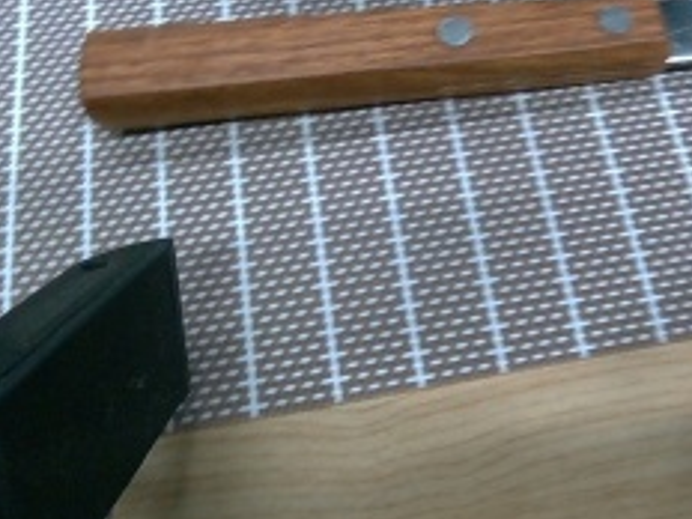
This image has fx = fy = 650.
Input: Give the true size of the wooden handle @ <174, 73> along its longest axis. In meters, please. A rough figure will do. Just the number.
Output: 0.09
